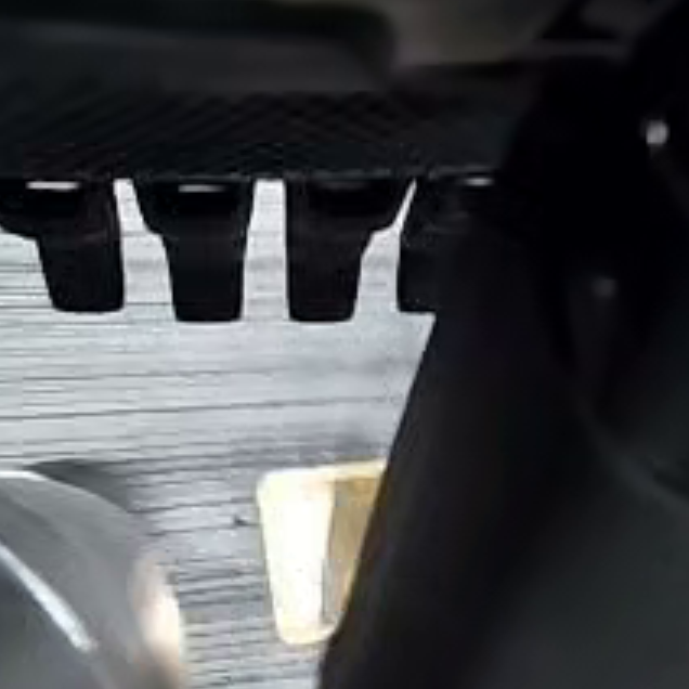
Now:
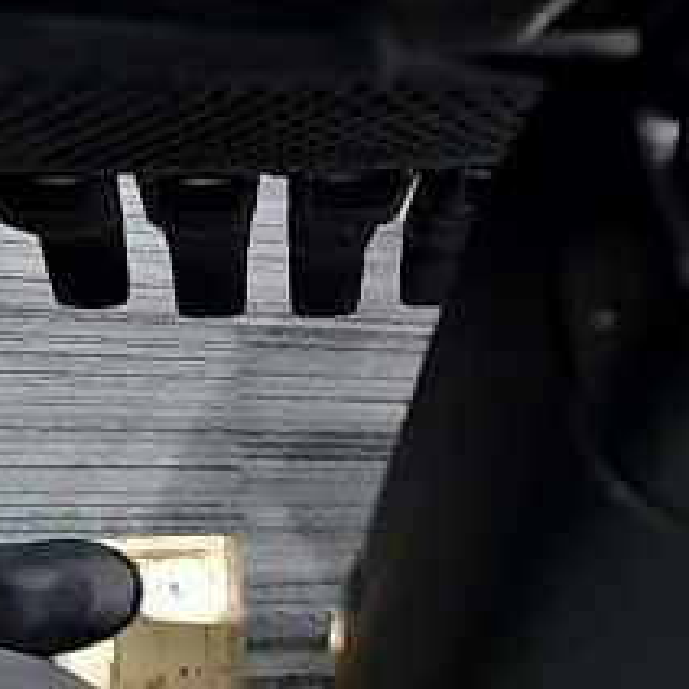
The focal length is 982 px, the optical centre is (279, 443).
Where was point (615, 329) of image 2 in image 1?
on the gripper
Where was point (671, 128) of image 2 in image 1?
on the gripper
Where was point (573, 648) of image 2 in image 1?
on the gripper
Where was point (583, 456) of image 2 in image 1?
on the gripper
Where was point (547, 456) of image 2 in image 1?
on the gripper
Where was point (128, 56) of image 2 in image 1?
on the gripper
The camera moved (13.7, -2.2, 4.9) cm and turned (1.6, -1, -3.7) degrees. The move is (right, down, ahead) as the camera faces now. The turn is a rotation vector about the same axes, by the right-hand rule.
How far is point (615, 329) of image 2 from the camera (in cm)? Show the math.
Same point in image 1: it moves with the camera, so can't triangulate
Depth by eye ≈ 5.2 cm
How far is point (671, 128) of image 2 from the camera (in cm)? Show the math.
Same point in image 1: it moves with the camera, so can't triangulate
Depth by eye ≈ 5.6 cm
